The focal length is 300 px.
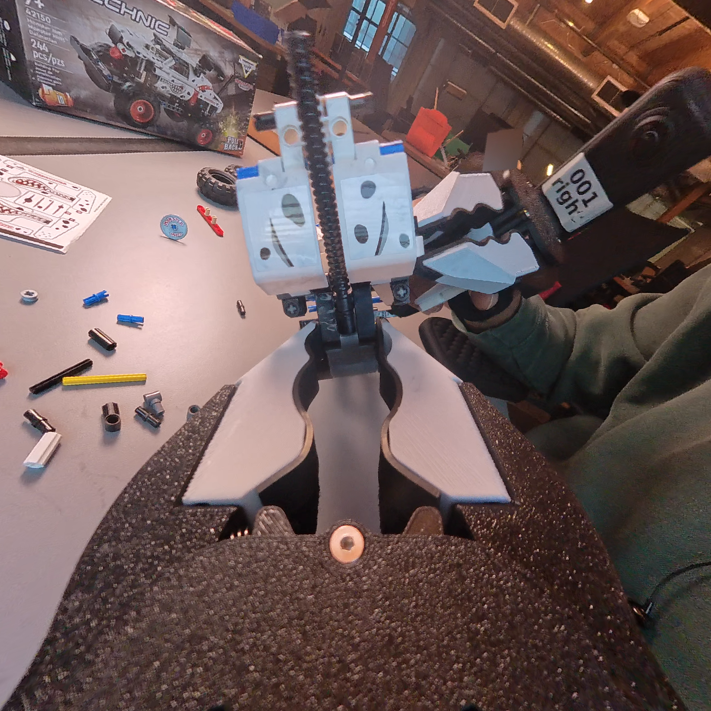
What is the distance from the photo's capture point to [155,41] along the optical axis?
36.1 cm

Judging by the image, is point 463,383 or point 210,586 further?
point 463,383

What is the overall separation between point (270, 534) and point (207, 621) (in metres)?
0.015

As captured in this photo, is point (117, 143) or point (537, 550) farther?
point (117, 143)

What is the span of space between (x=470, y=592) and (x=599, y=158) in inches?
9.46

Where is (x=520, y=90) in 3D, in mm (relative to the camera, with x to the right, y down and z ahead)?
(2598, -4167, 4712)

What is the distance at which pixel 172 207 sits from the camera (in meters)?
0.339

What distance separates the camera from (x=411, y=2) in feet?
13.932

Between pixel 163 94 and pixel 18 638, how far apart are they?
0.554m

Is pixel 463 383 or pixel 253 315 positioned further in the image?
pixel 253 315

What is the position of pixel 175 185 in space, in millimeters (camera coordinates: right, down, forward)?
(-225, -212, 373)

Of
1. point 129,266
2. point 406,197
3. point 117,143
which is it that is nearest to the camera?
point 406,197

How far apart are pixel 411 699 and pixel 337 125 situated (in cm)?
12.6

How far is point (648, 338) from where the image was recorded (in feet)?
1.033

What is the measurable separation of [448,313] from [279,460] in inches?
19.14

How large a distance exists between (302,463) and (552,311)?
41.5 centimetres

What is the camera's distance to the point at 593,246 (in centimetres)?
100.7

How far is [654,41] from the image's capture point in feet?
12.665

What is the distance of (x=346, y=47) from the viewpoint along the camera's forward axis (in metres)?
3.995

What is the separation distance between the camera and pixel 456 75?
4674mm

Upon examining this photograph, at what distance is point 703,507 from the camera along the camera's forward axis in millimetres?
172

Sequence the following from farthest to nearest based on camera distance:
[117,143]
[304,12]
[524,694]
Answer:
[304,12]
[117,143]
[524,694]

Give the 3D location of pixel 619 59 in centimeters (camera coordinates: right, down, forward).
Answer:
(377.3, -423.5, 429.7)
